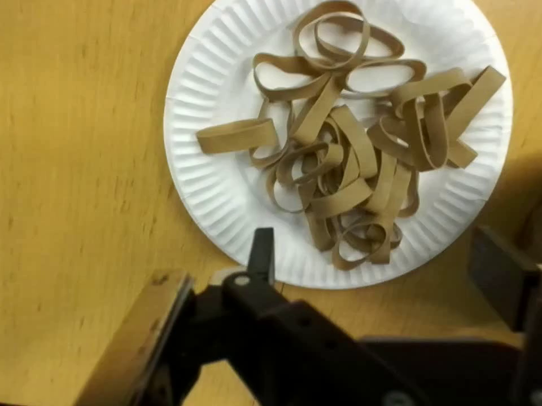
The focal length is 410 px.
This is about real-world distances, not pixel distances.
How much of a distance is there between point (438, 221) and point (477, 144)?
61 mm

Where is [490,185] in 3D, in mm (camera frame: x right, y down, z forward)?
(150, -12, 274)

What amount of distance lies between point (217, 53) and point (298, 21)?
0.052 m

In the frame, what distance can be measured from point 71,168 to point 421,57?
24.4 centimetres

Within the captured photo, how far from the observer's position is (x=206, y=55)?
0.256 meters

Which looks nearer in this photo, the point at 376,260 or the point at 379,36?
the point at 379,36

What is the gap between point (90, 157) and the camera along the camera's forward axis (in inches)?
11.57

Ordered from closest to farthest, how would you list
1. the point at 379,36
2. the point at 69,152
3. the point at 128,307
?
the point at 379,36 < the point at 69,152 < the point at 128,307

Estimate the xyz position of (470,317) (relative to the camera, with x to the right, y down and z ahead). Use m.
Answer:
(0.166, 0.095, 0.333)

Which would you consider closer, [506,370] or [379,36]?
[506,370]

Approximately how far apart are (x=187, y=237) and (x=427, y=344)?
0.241 m

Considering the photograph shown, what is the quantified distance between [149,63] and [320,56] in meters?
0.107

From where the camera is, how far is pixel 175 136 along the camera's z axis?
0.904 feet

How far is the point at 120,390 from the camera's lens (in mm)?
82

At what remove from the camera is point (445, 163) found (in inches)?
10.41

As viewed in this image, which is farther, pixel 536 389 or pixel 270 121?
pixel 270 121

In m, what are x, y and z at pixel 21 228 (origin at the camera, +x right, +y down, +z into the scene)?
(-0.182, 0.019, 0.319)

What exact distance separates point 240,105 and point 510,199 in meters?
0.204

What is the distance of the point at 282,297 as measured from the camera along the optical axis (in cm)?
11.4

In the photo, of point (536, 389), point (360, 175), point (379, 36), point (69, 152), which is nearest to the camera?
point (536, 389)

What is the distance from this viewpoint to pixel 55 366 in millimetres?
370

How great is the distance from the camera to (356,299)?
1.089 ft

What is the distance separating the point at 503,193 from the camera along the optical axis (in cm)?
28.8
